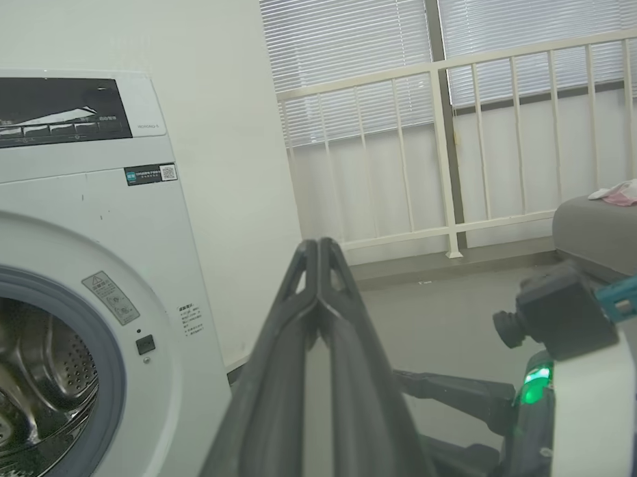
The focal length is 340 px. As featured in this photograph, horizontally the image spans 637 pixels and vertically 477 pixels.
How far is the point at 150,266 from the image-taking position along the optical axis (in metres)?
0.465

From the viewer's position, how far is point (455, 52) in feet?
5.110

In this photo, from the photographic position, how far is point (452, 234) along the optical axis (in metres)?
1.791

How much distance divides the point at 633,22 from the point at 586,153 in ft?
1.985

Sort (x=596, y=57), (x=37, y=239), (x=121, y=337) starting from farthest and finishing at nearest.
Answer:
1. (x=596, y=57)
2. (x=121, y=337)
3. (x=37, y=239)

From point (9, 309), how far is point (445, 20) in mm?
1851

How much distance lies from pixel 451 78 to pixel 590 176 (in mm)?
846

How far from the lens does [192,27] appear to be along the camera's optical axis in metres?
1.013

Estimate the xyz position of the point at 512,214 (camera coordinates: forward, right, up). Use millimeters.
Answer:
(1716, 1001, 122)

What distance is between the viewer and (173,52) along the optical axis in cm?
97.2

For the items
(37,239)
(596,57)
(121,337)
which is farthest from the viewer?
(596,57)

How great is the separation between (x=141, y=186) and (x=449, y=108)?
5.142ft

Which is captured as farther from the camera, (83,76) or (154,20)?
(154,20)

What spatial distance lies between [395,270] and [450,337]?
2.093 ft

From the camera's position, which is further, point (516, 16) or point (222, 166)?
point (516, 16)

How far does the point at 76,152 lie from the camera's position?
1.321 feet

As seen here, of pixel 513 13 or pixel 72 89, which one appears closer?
pixel 72 89

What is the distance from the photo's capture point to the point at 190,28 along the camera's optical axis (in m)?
1.007

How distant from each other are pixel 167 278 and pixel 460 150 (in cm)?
160.1

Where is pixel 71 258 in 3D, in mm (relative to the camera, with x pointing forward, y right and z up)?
(419, -309, -25)

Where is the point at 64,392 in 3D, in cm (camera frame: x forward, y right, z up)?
(43.8, -33.2, -20.2)

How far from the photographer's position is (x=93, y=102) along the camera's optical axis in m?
0.416

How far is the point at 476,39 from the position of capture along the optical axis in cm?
152.6
